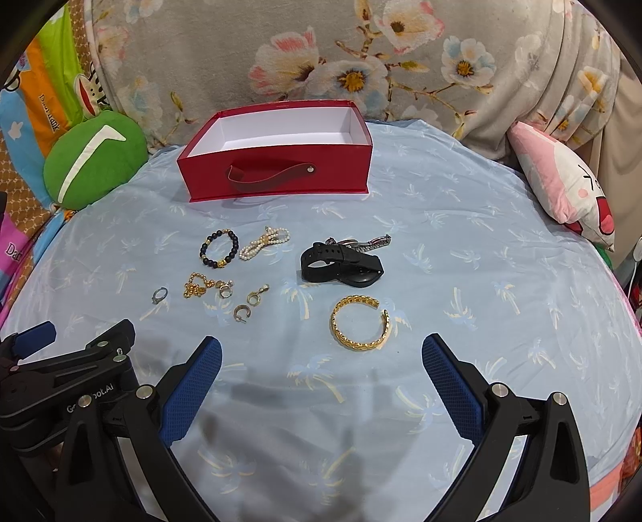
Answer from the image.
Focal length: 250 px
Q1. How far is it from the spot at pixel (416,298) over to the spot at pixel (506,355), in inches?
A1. 5.0 in

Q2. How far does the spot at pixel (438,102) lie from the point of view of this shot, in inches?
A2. 20.2 in

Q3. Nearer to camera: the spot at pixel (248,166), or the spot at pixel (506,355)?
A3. the spot at pixel (506,355)

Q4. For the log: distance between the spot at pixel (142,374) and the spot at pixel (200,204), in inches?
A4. 12.0 in

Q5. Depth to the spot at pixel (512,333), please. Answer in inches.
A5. 8.8 in

